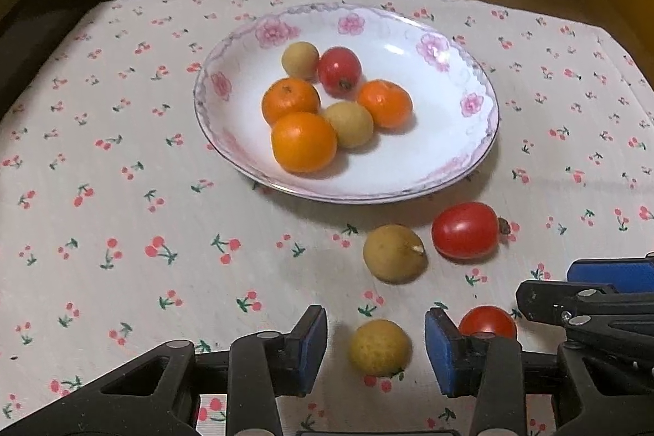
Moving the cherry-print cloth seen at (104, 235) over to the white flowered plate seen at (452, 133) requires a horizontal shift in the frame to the right.
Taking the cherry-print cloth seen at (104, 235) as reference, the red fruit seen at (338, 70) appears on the right side in the photo.
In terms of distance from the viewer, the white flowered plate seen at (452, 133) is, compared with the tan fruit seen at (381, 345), farther.
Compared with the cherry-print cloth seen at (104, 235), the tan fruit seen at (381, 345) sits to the right in the photo.
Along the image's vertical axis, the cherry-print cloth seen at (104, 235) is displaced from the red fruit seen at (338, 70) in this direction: down.
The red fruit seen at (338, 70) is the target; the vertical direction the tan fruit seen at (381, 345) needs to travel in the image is up.
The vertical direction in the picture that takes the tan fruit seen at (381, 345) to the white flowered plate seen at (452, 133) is up.
